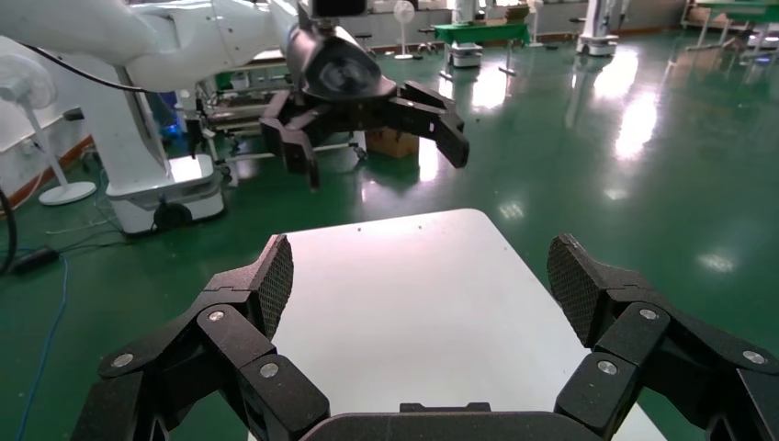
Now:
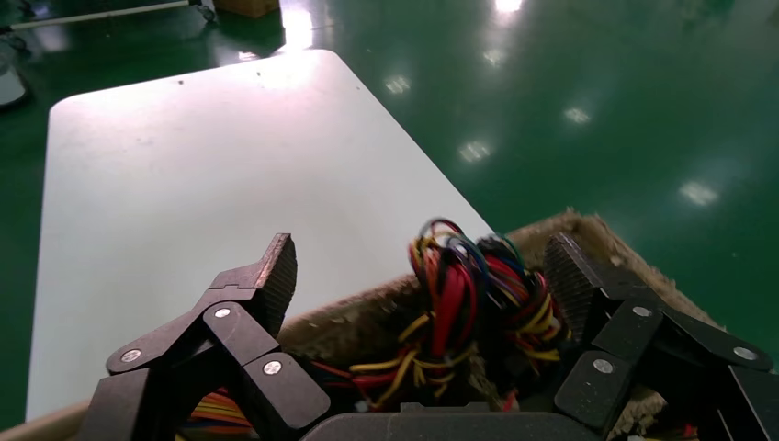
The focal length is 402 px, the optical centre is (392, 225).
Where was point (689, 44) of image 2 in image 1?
out of view
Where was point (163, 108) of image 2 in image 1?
[345, 250]
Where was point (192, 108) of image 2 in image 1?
[367, 253]
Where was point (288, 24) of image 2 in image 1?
[423, 164]
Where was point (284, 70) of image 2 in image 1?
[440, 224]
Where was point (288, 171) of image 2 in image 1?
[446, 320]
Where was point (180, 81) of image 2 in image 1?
[359, 228]
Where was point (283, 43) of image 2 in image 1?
[418, 180]
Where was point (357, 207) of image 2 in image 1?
[508, 364]
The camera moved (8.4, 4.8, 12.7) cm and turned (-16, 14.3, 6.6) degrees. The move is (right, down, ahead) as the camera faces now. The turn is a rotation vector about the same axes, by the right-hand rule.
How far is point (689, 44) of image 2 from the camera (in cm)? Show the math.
In image 1: out of view, so can't triangulate
Estimated depth ≈ 239.6 cm
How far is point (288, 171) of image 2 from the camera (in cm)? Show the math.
In image 1: (446, 320)
Lens distortion: small
Without the rotation = (446, 320) rotated by (16, -14.3, -6.6) degrees = (348, 205)
Shift in x = 348 − 288 = 60 px
Pixels from centre = 348 − 392 = -44 px
Depth = (focal length × move right − pixels from centre × move ahead) / shift = (402 × 8.4 − (-44) × 12.7) / 60 = (3376.8 − (-558.8)) / 60 = 3935.6 / 60 = 65.6 cm
